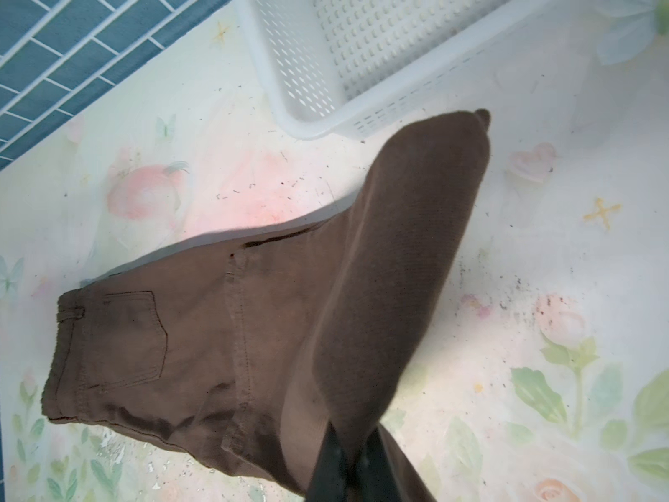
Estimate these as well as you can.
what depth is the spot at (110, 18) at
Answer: Close to 43.4 centimeters.
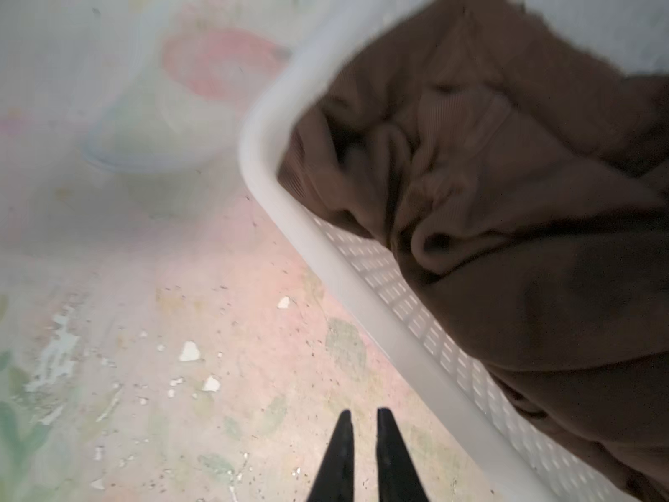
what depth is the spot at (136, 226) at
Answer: Close to 31.0 centimeters.
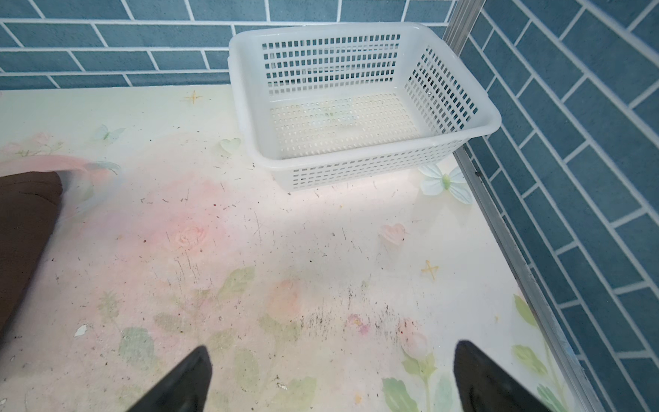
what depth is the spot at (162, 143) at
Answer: Close to 41.6 centimeters.
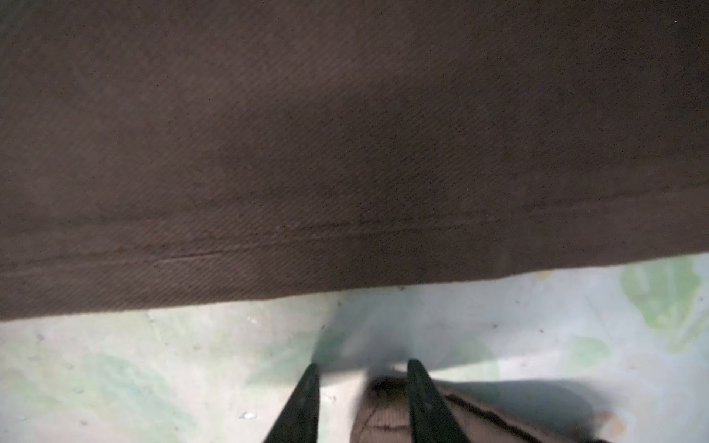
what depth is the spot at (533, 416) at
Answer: Close to 11.1 centimeters.
